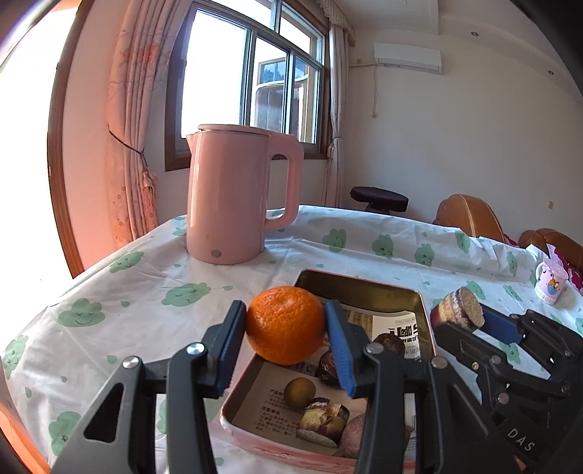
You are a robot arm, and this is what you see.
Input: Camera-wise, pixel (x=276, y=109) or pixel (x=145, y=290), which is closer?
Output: pixel (x=145, y=290)
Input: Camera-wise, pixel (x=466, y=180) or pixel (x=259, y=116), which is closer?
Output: pixel (x=259, y=116)
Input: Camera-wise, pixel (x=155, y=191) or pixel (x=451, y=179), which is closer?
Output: pixel (x=155, y=191)
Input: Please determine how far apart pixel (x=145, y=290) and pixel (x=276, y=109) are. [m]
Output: about 1.77 m
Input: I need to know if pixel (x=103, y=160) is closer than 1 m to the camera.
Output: yes
